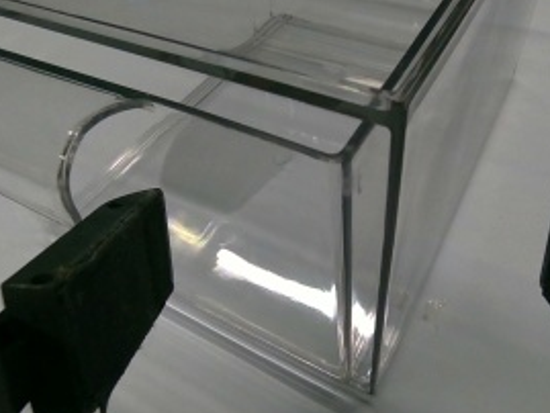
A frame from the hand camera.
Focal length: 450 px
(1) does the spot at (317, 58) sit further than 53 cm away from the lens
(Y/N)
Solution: N.
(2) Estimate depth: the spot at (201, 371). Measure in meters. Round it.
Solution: 0.15 m.
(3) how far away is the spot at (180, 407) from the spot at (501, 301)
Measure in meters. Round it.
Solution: 0.11 m.
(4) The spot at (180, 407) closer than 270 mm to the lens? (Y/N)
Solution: Y.
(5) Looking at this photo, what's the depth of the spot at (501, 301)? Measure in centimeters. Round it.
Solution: 15 cm.
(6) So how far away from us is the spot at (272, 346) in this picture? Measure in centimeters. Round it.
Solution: 15 cm.
